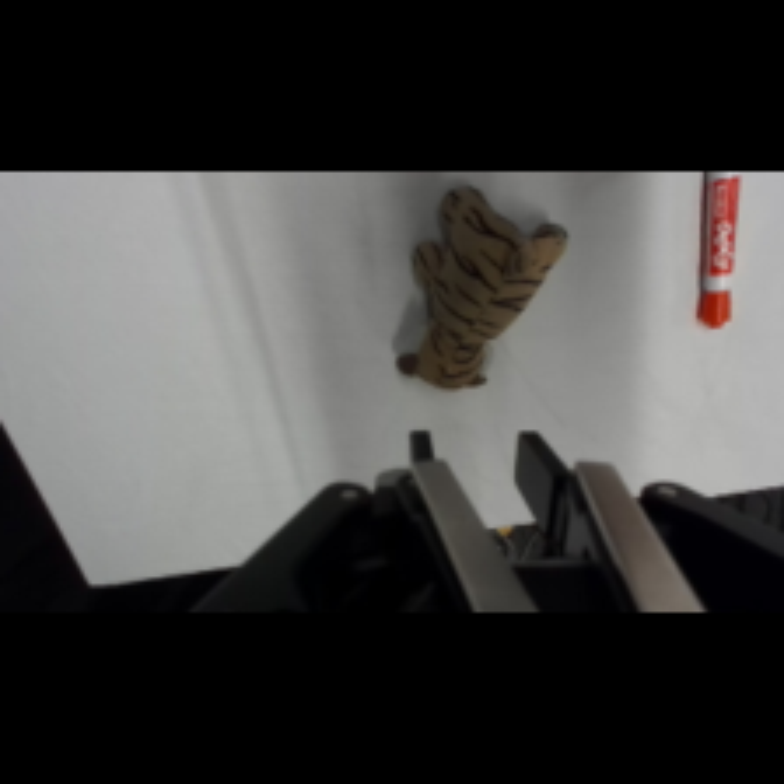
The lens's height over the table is 35 centimetres.
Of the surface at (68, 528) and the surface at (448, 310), the surface at (68, 528) is lower.
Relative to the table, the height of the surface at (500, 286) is 3 centimetres.
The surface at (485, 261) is 3 centimetres above the table.
